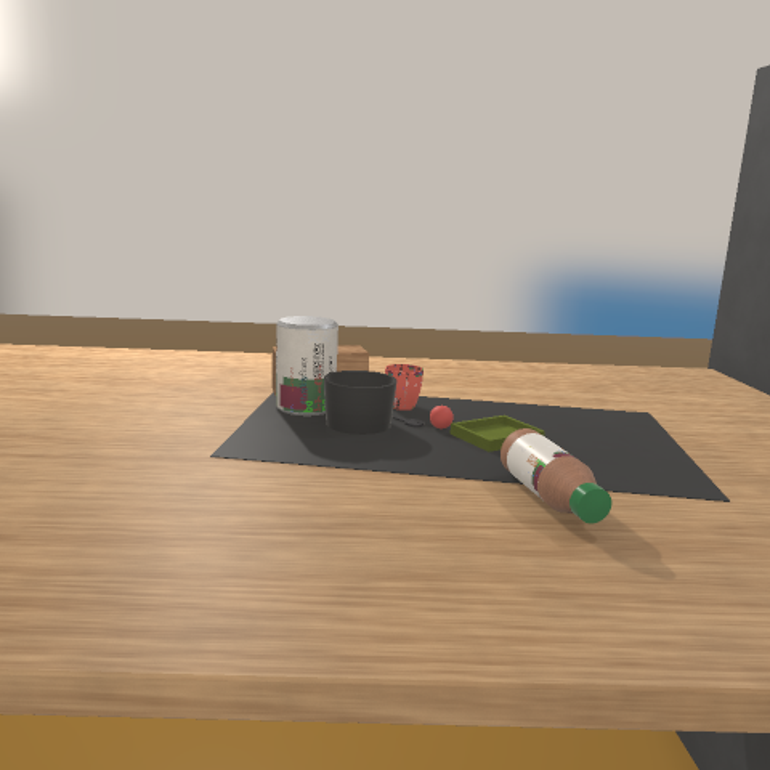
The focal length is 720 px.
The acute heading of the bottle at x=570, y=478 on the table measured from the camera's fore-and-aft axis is 16 deg.
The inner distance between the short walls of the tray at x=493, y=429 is 0.071 meters.
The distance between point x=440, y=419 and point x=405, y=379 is 0.087 meters.
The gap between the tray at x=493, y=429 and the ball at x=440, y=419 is 0.008 meters.
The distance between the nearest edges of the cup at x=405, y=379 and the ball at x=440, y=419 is 0.059 meters.
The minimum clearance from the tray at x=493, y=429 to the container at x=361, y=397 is 0.068 meters.
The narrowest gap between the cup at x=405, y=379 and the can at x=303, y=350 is 0.063 meters.
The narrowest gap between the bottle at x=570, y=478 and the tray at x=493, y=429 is 0.064 meters.
